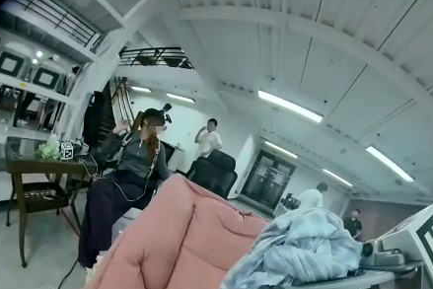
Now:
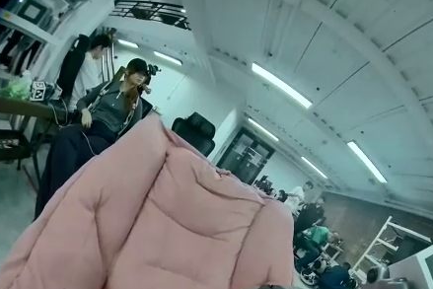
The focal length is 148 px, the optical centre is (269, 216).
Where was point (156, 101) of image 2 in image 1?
[177, 139]
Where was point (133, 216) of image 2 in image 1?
[172, 263]
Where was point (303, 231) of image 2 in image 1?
hidden
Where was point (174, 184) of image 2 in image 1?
[203, 232]
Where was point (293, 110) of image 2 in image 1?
[306, 127]
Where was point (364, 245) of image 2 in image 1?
hidden
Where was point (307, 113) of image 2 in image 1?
[320, 127]
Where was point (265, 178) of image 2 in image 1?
[290, 195]
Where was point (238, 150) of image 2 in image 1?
[260, 172]
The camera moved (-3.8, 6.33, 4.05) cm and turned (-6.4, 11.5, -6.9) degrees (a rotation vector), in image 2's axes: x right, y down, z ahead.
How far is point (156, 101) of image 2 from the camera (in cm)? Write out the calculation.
Match in image 1: (177, 139)
Lens distortion: too large to triangulate
Estimated depth ≈ 297.3 cm
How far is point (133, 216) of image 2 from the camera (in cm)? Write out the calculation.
Match in image 1: (172, 263)
Lens distortion: too large to triangulate
Estimated depth ≈ 31.8 cm
